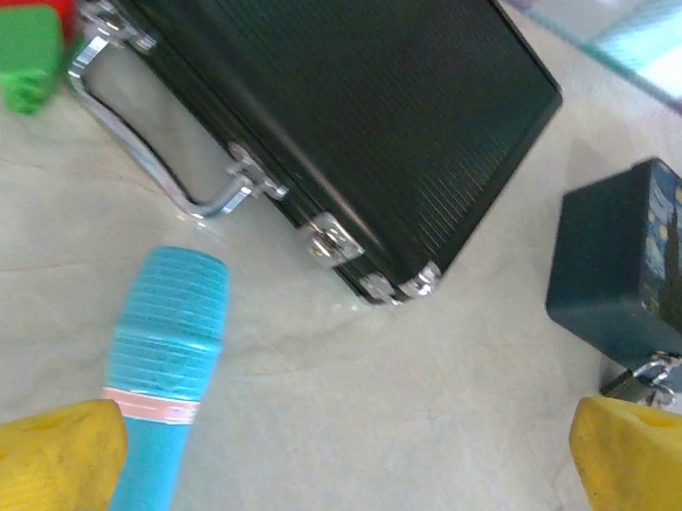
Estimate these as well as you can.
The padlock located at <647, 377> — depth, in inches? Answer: About 13.8 inches.
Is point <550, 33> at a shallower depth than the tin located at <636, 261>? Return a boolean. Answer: False
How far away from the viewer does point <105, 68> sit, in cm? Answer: About 23.2 centimeters.
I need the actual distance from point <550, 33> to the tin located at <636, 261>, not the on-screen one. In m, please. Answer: About 0.270 meters.
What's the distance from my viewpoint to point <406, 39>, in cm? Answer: About 25.0 centimeters.
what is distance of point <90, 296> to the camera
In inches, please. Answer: About 8.2 inches.
